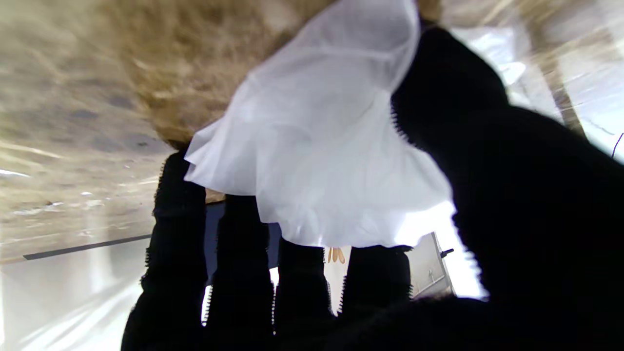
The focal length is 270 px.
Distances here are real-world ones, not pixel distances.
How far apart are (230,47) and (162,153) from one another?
2.75 inches

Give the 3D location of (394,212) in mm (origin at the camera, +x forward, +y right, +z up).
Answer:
(92, 31, -13)

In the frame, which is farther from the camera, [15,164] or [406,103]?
[15,164]

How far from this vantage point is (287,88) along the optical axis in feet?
0.216

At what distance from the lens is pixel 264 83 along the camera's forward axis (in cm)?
6.6

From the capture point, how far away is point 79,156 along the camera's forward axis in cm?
9.9

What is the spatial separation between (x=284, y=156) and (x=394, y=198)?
39 millimetres

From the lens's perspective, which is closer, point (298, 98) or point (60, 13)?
point (60, 13)

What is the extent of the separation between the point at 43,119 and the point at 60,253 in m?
0.507

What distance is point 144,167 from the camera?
12.4 cm

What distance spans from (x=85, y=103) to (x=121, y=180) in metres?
0.078

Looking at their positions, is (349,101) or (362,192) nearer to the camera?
(349,101)

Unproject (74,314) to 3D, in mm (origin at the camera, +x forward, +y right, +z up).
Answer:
(431, -376, -231)

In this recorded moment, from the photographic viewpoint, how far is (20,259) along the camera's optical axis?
402 mm

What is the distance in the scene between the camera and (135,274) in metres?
0.496

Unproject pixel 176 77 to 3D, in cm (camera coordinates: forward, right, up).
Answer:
(6.8, -3.2, 2.5)

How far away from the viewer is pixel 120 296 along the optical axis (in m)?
0.475

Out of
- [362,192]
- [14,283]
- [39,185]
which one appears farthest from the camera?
[14,283]

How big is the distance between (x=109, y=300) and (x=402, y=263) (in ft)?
1.836

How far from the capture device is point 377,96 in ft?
0.218

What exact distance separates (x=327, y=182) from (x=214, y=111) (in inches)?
1.70

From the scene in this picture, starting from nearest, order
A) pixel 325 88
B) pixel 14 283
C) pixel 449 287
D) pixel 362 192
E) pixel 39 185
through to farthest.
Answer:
pixel 325 88, pixel 362 192, pixel 39 185, pixel 14 283, pixel 449 287

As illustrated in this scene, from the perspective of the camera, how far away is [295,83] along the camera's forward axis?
2.55 inches
